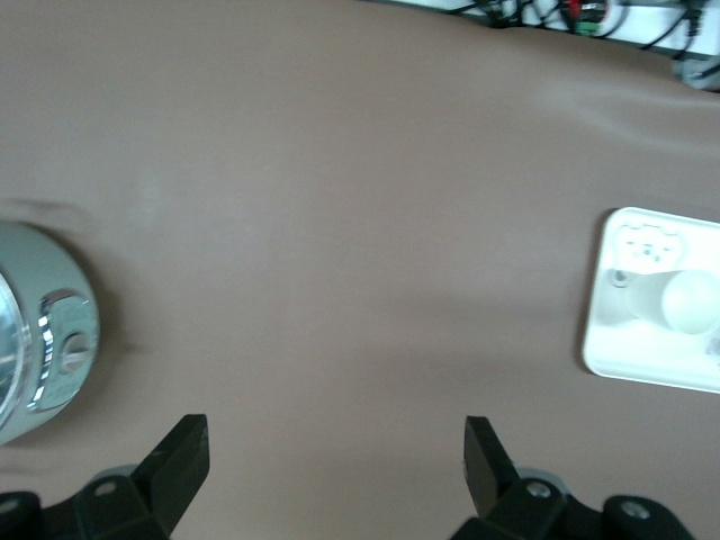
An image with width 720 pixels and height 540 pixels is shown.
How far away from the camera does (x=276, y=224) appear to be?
0.532 m

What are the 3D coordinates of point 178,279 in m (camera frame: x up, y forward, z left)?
(-0.006, 0.526, 0.224)

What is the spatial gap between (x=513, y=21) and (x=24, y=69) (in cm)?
59.1

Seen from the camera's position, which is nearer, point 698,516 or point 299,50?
point 299,50

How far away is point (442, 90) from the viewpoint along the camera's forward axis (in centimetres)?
54.2

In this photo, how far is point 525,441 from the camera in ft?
1.857

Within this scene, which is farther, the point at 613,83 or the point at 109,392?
the point at 613,83

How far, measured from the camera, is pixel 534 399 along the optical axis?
0.565 metres

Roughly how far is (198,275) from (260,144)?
0.175 metres

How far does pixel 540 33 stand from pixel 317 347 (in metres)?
0.487

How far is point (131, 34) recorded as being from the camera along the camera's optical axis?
0.512m

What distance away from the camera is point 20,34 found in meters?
0.502

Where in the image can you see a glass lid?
(7, 347)

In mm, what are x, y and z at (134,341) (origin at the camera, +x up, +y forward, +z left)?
(-81, 524, 277)

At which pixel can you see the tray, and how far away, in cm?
(631, 349), 57.1 cm

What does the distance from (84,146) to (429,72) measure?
425mm

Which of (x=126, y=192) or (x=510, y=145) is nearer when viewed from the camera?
(x=126, y=192)

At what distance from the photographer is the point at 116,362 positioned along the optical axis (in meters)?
0.523

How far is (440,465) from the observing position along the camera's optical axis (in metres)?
0.558
